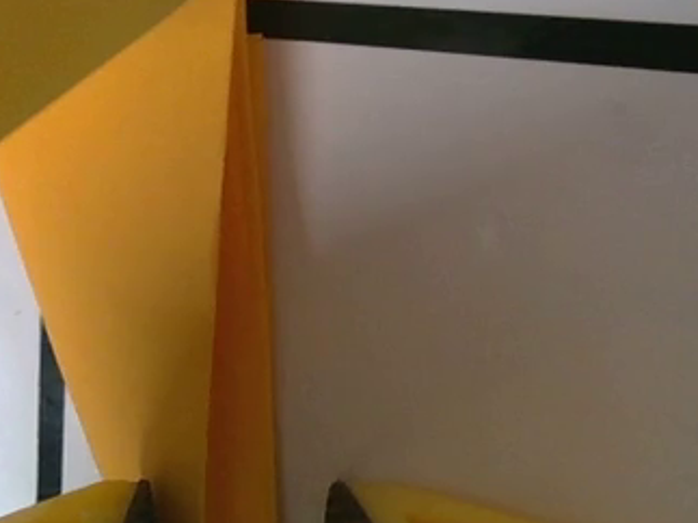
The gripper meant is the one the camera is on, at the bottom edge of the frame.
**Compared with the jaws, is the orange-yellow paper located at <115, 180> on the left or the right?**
left

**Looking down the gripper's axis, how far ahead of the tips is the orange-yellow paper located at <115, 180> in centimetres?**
1.5 centimeters

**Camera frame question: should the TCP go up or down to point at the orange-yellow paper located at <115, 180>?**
up

